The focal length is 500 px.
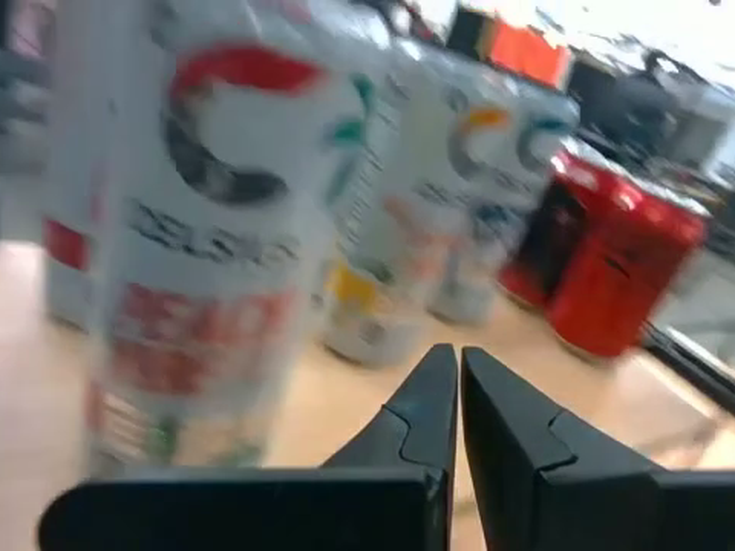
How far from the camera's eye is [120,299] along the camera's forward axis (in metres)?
0.123

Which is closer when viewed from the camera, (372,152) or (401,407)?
(401,407)

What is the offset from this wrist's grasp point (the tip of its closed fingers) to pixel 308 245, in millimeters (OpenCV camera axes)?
(-35, -27, 17)

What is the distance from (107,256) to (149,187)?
0.024m

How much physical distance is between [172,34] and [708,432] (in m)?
0.377

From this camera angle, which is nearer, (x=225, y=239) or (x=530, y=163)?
(x=225, y=239)

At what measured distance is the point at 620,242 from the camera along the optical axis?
305 millimetres

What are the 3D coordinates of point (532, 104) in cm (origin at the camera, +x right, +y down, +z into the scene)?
(9.0, -9.3, 26.4)

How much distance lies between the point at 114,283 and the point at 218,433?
5.1 centimetres

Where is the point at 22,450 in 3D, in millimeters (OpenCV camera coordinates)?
(-108, 55, 164)

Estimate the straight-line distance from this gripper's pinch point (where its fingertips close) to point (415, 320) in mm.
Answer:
148

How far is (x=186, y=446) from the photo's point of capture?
0.141 metres

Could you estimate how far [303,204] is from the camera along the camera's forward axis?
115 mm

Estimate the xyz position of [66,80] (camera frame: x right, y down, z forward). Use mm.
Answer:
(-102, -67, 179)

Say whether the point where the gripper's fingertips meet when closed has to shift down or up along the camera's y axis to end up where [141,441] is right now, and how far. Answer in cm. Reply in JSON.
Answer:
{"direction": "down", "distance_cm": 2.6}

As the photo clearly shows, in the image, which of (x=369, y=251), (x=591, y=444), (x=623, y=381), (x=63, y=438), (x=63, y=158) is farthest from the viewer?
(x=623, y=381)

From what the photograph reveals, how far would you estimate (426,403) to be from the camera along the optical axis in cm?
7.5

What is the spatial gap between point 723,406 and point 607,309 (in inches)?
20.48

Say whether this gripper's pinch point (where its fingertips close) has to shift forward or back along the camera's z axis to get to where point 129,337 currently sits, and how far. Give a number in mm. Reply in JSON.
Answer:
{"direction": "forward", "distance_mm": 19}

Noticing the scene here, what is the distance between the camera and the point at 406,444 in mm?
63

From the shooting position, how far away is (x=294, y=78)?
9.8cm

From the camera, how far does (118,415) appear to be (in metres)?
0.140

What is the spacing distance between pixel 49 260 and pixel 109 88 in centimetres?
8.0

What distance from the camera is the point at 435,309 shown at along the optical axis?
324mm

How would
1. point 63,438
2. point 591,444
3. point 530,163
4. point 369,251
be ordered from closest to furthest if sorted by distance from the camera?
point 591,444 → point 63,438 → point 369,251 → point 530,163

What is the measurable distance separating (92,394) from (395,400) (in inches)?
4.22

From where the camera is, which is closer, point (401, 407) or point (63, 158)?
point (401, 407)
